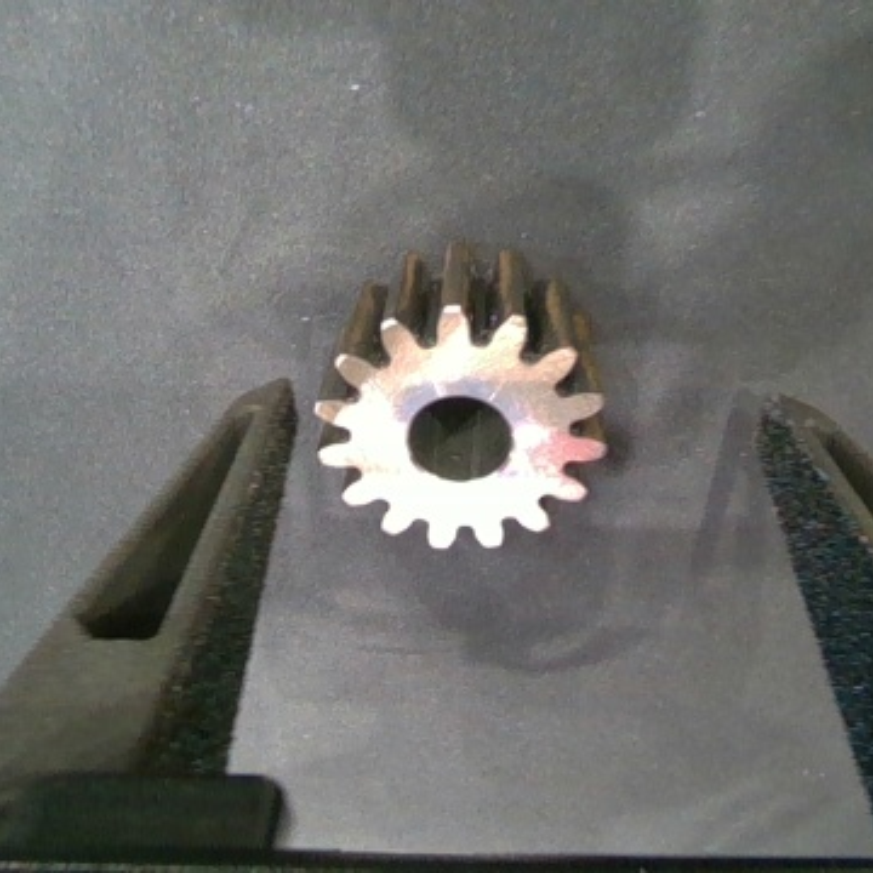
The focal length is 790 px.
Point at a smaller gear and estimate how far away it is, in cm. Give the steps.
Position in the image: (442, 449)
Opposite edges: (318, 404), (596, 388)
Span in pixels = sqrt((596 - 318)^2 + (404 - 388)^2) = 278 px
True span ≈ 3.8 cm
Distance from the camera = focal length * true span / span in pixels = 790 * 3.8 / 278 = 10.8 cm
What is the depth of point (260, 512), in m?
0.102
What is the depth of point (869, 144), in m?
0.112
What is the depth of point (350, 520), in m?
0.154
